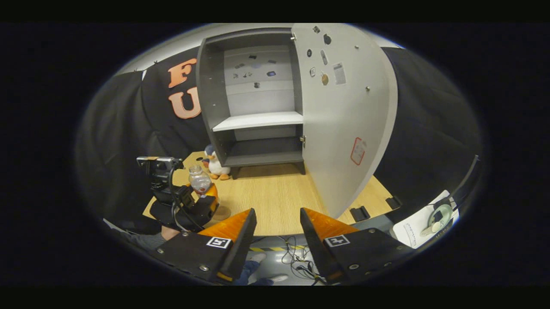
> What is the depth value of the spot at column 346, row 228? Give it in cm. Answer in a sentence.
The camera is separated from the spot at column 346, row 228 by 8.4 centimetres.
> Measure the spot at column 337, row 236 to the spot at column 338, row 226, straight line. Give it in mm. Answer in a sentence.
The real-world distance between the spot at column 337, row 236 and the spot at column 338, row 226 is approximately 27 millimetres.
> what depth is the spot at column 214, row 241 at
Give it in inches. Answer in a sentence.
The estimated depth of the spot at column 214, row 241 from the camera is 2.6 inches.
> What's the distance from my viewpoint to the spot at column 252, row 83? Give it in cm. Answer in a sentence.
Looking through the camera, the spot at column 252, row 83 is about 60.5 centimetres away.
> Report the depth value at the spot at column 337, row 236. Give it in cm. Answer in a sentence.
The distance from the camera to the spot at column 337, row 236 is 6.8 centimetres.
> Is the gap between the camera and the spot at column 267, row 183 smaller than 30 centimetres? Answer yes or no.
No
